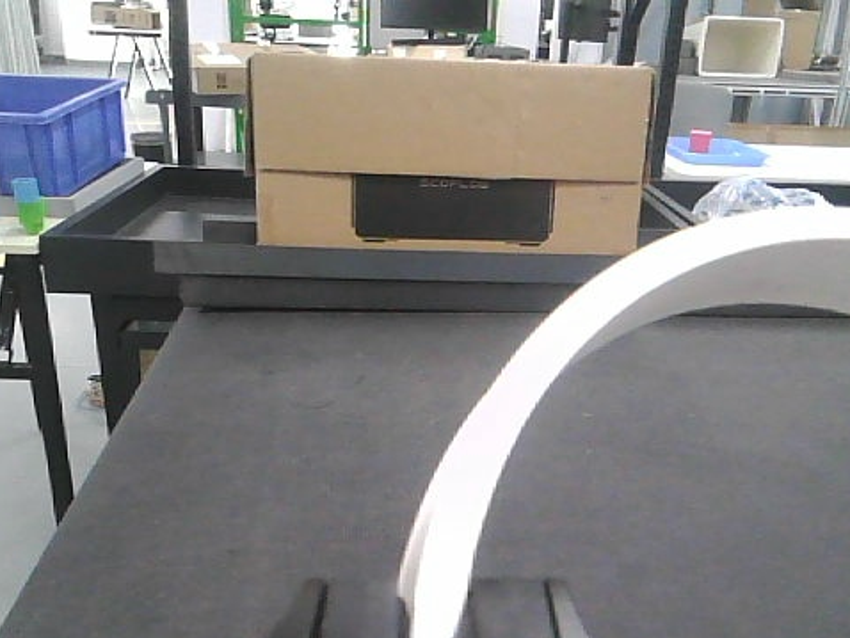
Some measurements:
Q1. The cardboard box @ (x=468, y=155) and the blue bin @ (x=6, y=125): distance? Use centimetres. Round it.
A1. 91 cm

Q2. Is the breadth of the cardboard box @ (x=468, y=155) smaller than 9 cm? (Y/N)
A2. N

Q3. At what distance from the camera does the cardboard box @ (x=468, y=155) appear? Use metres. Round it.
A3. 1.02 m

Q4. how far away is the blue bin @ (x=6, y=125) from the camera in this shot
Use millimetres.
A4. 1497 mm

